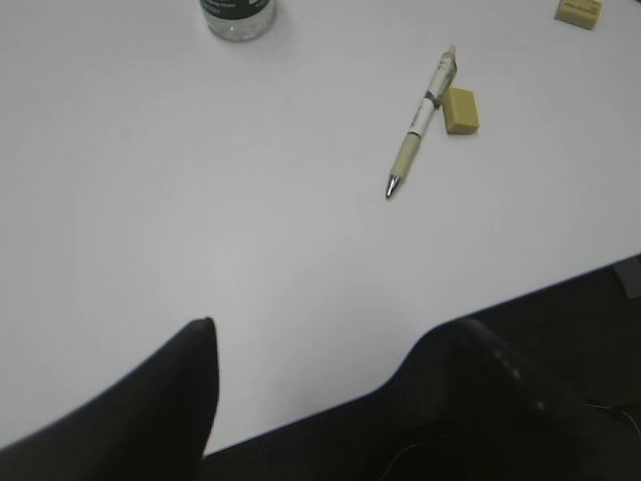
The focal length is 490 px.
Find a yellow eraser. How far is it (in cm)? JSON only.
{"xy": [459, 105], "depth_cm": 36.7}
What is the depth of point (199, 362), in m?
0.104
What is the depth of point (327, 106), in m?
0.383
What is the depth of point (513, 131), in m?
0.376
